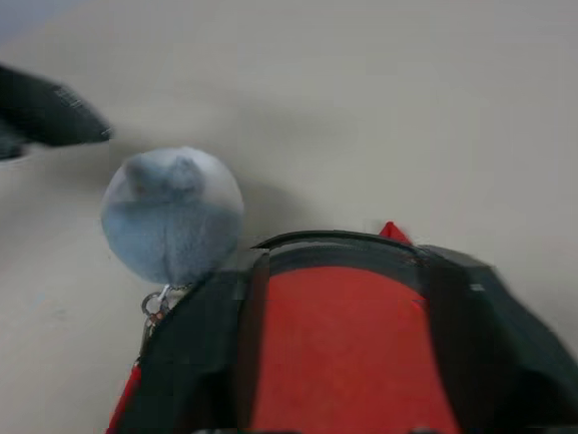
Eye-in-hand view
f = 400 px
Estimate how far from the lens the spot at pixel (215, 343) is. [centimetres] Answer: 6.1 centimetres
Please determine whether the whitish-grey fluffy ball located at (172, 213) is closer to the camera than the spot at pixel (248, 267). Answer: no
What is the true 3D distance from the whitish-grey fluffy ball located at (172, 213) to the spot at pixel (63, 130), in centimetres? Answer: 5.7 centimetres
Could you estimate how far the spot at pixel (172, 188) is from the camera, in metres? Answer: 0.188 metres
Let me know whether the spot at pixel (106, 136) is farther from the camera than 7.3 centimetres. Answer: yes
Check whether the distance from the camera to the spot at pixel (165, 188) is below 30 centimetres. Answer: yes
